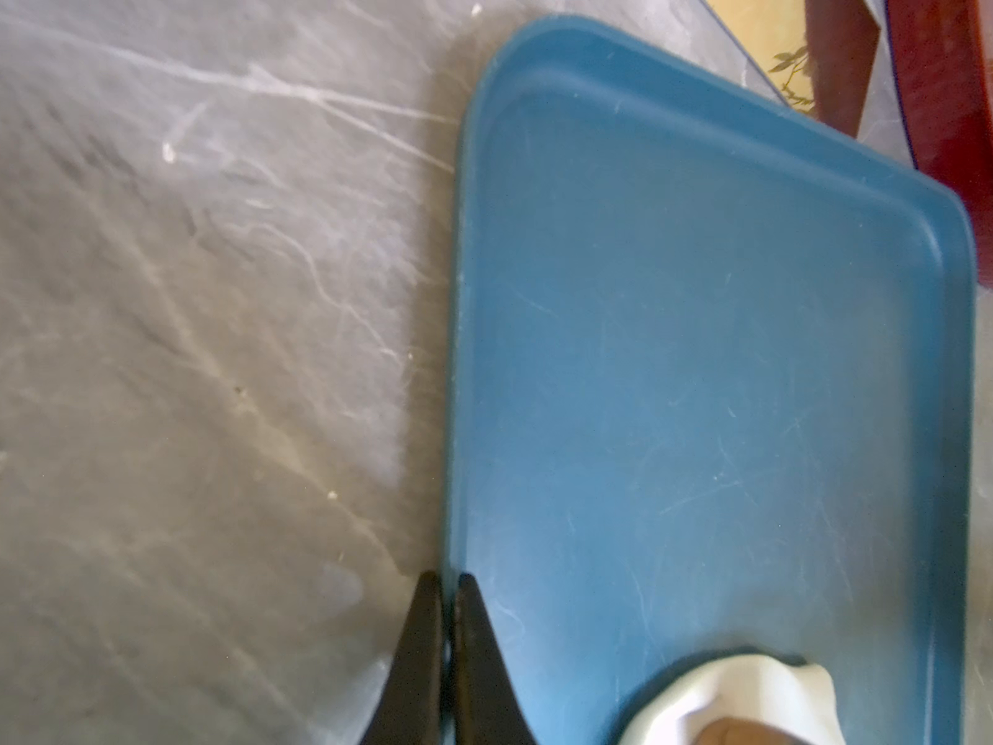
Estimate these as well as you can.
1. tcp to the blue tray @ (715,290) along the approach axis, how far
Something like 2.8 inches.
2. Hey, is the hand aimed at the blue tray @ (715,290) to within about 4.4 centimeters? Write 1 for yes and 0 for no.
0
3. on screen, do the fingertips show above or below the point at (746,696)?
In the picture, the fingertips are above the point at (746,696).
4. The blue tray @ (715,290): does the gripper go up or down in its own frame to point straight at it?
The gripper should go up.
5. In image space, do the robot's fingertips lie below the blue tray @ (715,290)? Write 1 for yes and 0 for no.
1.
